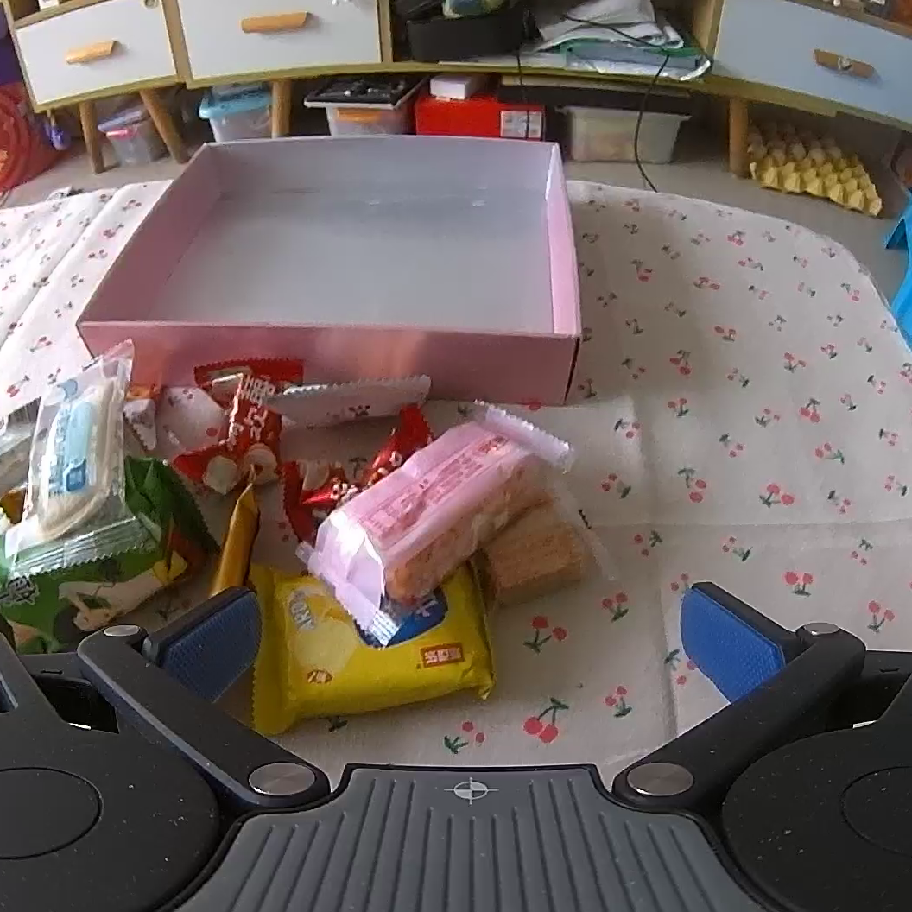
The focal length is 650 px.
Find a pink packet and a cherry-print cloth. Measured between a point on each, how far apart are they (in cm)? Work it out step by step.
Pink packet: at (392, 542), depth ~ 21.0 cm
Cherry-print cloth: at (762, 437), depth ~ 30.3 cm
Difference across the image ~ 17.6 cm
Depth difference = 30.3 - 21.0 = 9.3 cm
Straight-line distance = sqrt(difference across the image**2 + depth difference**2) = sqrt(17.6**2 + 9.3**2) = 19.9 cm
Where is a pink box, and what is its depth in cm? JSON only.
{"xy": [358, 254], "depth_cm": 38.8}
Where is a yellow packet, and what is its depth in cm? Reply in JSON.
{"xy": [315, 668], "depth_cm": 21.2}
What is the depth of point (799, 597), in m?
0.247
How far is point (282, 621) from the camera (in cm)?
22.1
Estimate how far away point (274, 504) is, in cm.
27.7
